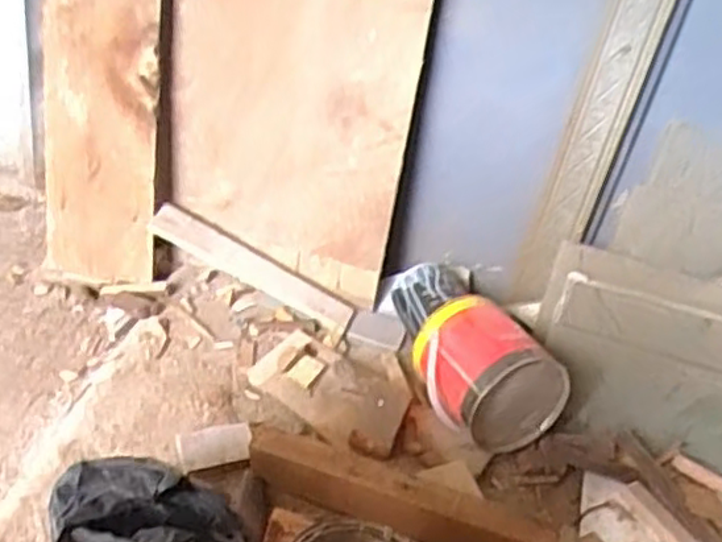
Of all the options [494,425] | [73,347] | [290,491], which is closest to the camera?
[290,491]

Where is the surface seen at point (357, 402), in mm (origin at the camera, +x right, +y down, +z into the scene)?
(-6, 183, 1137)

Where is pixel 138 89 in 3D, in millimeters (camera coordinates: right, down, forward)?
(-330, -270, 1188)

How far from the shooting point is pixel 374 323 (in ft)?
4.269

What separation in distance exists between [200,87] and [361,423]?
567 mm

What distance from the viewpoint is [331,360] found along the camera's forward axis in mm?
1208

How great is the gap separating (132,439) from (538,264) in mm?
654

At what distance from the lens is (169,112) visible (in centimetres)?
122.9

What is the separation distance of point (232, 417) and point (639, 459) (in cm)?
55.8

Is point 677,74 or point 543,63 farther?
point 543,63

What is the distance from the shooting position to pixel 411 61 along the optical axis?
113.3 centimetres

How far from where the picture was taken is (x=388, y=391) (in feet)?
3.698

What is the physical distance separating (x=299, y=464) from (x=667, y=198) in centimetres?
64.0

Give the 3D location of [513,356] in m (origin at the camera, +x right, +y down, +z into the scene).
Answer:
(0.191, 0.108, 1.045)

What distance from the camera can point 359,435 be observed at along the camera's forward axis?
1.062 meters

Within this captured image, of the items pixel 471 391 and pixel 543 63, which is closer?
pixel 471 391

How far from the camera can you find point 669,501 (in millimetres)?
1095

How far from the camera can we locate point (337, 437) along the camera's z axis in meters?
1.071

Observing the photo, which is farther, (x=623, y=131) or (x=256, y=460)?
(x=623, y=131)

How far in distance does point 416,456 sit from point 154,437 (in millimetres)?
347

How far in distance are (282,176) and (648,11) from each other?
570 millimetres

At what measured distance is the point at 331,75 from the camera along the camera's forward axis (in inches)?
48.04

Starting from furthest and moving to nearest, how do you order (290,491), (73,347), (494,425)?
1. (73,347)
2. (494,425)
3. (290,491)
